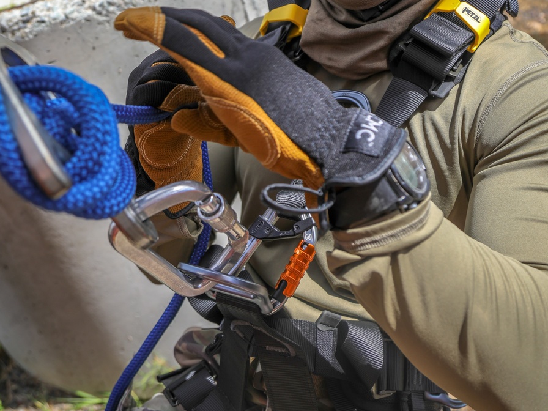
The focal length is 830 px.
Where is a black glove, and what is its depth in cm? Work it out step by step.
Position in the image: (272, 101)
Edge pixels: (126, 10), (382, 175)
Span in the image = √((382 − 126)² + (175 − 10)²) = 305 px
Actual span ≈ 23.3 cm
Distance from the camera = focal length × actual span / span in the image = 830 × 23.3 / 305 = 63.4 cm
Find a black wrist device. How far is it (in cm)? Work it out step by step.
Position in the image: (382, 192)
Edge pixels: (329, 222), (424, 168)
Span in the image = √((424 − 329)² + (222 − 168)²) = 109 px
Actual span ≈ 8.1 cm
Distance from the camera = focal length × actual span / span in the image = 830 × 8.1 / 109 = 61.7 cm
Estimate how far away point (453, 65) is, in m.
0.745
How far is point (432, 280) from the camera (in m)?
0.613
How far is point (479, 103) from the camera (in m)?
0.731
